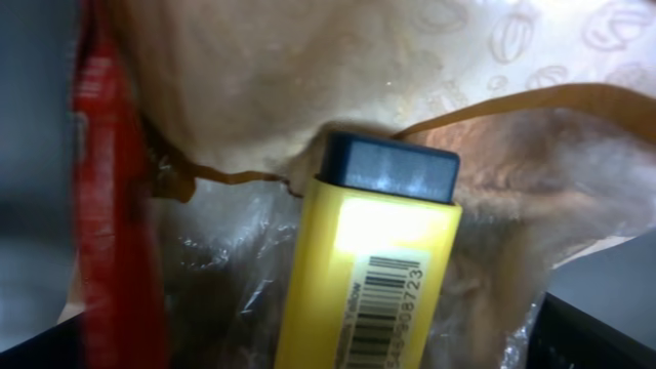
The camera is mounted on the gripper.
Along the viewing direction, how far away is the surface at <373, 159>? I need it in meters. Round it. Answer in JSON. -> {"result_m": 0.07}
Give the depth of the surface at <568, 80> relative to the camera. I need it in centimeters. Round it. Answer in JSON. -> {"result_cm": 9}
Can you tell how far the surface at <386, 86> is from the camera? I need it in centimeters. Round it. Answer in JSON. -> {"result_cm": 9}
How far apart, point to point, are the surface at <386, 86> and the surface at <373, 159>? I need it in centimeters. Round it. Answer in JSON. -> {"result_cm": 3}
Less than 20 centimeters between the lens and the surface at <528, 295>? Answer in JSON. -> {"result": true}
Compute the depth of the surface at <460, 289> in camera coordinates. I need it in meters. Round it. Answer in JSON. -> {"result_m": 0.09}
